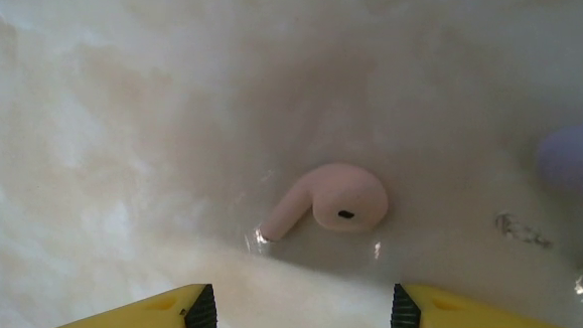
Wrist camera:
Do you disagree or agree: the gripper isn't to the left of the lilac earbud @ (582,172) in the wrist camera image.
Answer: disagree
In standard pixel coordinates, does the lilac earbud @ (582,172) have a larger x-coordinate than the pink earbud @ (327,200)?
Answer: yes
